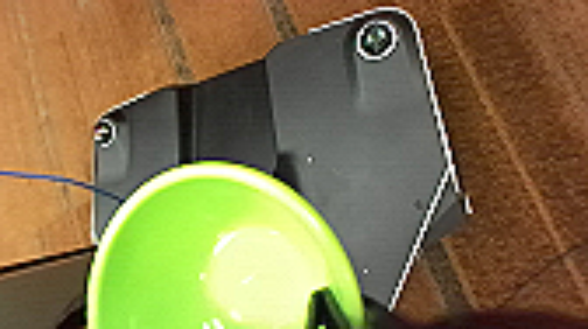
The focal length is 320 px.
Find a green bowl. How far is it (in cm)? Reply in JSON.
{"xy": [218, 253], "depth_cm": 17.1}
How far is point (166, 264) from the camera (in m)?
0.16
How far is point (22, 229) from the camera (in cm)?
117.0
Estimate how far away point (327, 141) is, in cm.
45.2
